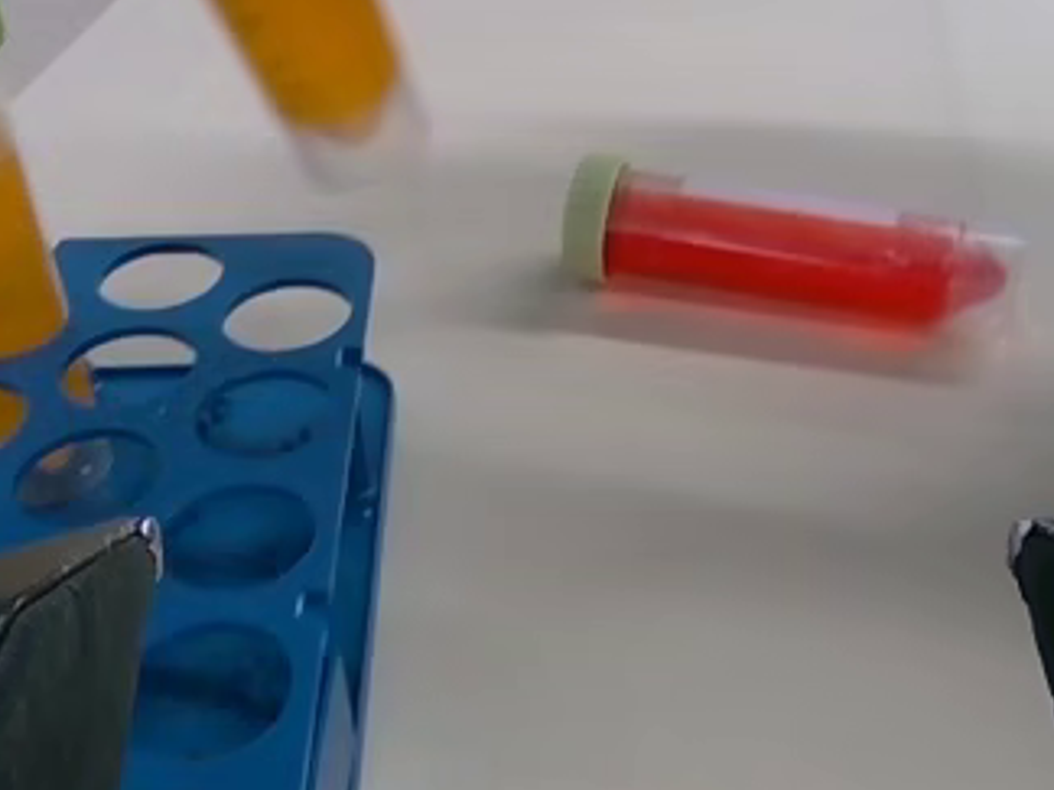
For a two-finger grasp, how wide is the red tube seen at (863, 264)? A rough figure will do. 3cm
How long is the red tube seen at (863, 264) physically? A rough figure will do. 12cm
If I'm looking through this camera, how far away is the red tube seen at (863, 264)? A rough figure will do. 33cm
